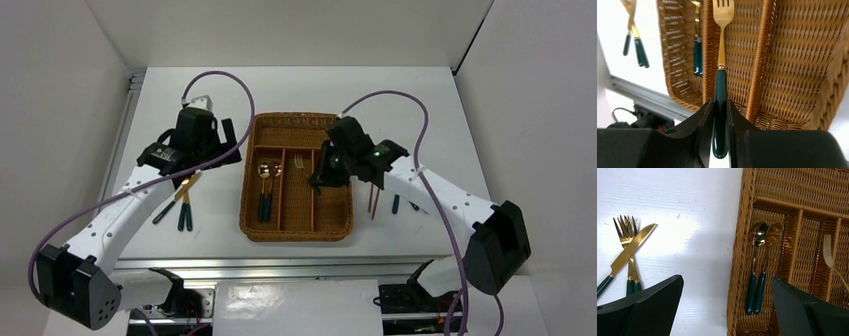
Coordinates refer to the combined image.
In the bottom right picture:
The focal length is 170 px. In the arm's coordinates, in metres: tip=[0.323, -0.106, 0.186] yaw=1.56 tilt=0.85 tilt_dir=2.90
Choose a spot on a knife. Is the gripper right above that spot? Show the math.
Knife: at (629, 253)
Spot straight below the gripper: (707, 263)
Error right in the image ≈ -0.133 m
Error up in the image ≈ 0.020 m
Image right, in the arm's axes = (cos(yaw), sin(yaw)) = (cos(1.56), sin(1.56)) = (0.011, 1.000)
Image up, in the arm's axes = (-sin(yaw), cos(yaw)) = (-1.000, 0.011)
Move = error right × image right + error up × image up = -0.133 × (0.011, 1.000) + 0.020 × (-1.000, 0.011) = (-0.021, -0.133) m
Target = tip + move = (0.323, -0.106) + (-0.021, -0.133) = (0.302, -0.239) m
Distance to move = √((-0.021)² + (-0.133)²) = 0.135 m
Lined up (within 0.02 m)? 0.135 ≥ 0.02, so no
